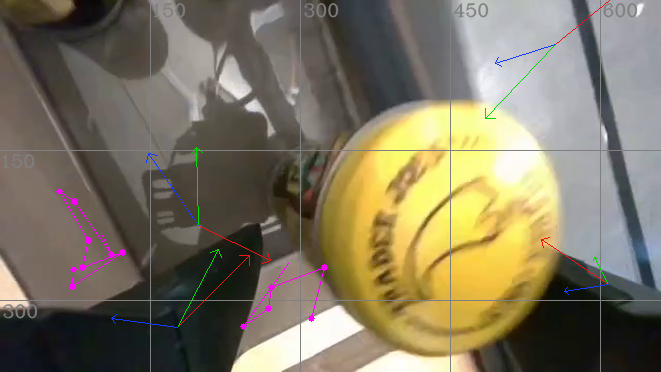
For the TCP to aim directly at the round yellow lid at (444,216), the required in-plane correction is 1.1 cm to the right and 2.9 cm up.
